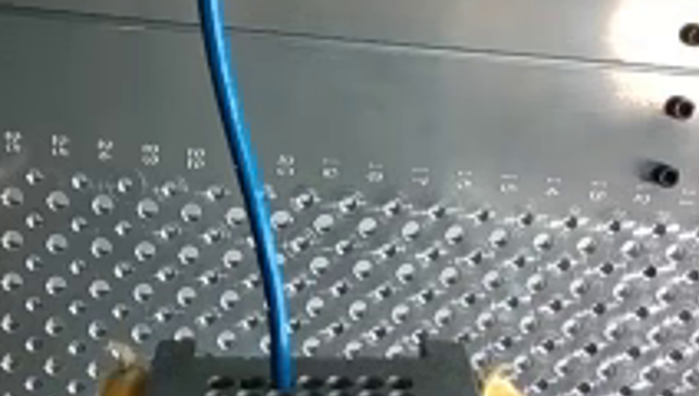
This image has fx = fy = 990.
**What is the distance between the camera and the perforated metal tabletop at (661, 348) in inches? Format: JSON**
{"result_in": 18.5}

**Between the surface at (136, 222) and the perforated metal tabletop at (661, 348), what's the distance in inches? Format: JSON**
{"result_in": 9.9}

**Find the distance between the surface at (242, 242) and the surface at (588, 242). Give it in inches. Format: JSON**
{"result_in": 6.2}

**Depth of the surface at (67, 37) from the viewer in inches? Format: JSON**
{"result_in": 16.6}

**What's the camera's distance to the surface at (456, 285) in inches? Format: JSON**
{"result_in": 18.0}

